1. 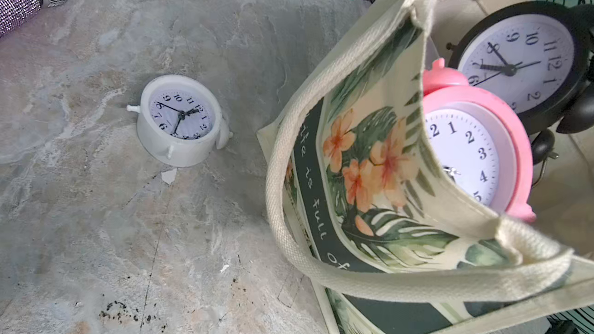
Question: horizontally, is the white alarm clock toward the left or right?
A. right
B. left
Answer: B

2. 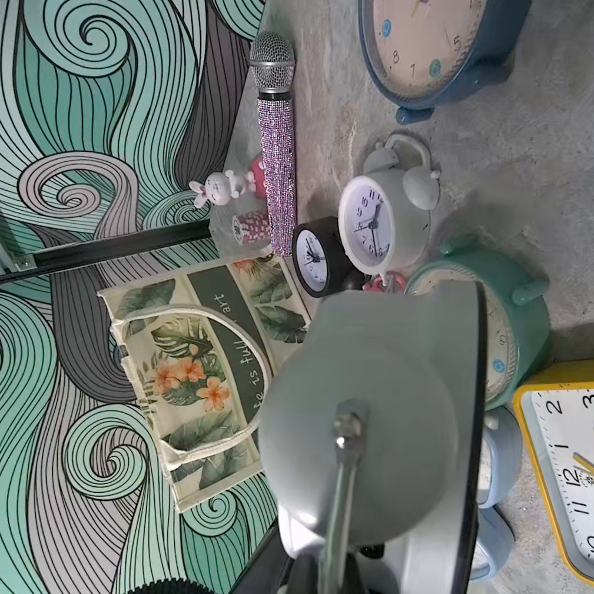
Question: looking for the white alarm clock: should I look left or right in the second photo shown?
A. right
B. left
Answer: A

